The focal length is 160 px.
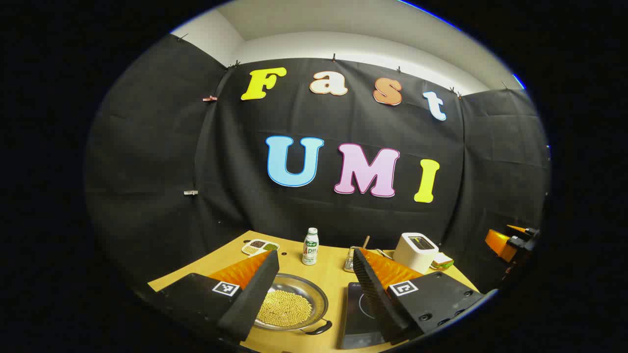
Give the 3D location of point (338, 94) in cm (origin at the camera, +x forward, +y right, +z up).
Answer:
(84.3, 15.1, 60.2)

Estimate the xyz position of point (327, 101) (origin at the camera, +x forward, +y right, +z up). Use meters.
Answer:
(0.850, 0.081, 0.541)

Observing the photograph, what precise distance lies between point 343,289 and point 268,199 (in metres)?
0.671

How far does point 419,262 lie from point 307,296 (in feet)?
1.420

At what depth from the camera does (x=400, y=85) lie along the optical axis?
83.8cm

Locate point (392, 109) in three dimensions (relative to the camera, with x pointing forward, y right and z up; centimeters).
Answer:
(84.0, 50.6, 51.9)

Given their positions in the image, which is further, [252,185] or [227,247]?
[252,185]

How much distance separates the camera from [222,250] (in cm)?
59.1

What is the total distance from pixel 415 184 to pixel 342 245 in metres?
0.612

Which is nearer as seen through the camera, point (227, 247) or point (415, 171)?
point (227, 247)

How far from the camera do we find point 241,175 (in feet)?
2.901

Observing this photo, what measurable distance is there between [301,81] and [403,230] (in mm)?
1271

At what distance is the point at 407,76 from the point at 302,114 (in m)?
0.988

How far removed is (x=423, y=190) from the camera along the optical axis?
816mm

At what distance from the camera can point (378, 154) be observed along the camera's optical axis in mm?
832

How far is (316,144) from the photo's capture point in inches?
33.76

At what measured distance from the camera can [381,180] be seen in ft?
2.716

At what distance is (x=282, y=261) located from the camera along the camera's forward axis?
60.0cm

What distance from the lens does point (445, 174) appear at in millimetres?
819

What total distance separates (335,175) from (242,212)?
0.619 m
